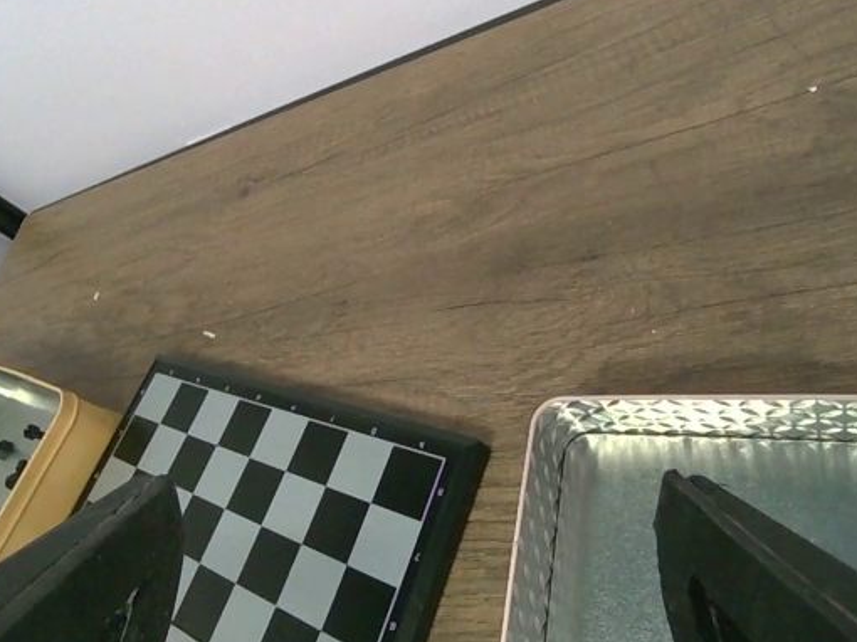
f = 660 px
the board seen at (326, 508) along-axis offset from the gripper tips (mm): 191
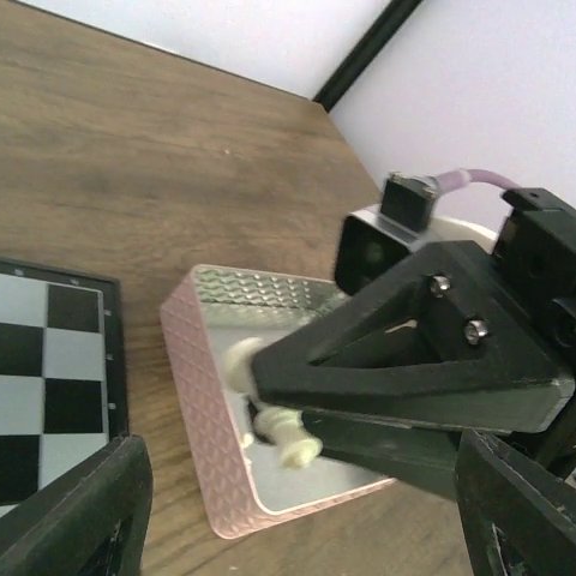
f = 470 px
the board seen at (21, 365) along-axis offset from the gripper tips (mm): 137
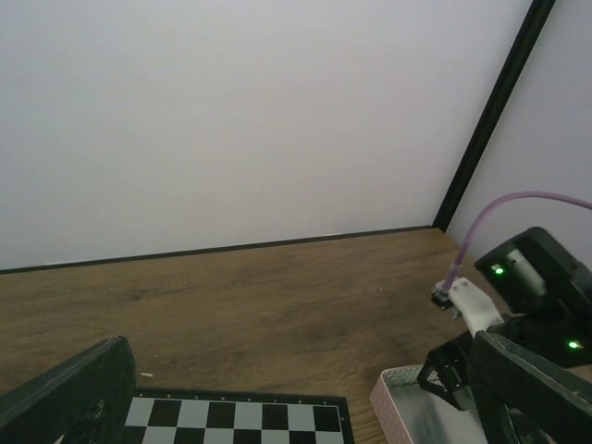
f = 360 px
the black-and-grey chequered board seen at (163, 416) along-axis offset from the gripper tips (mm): 205
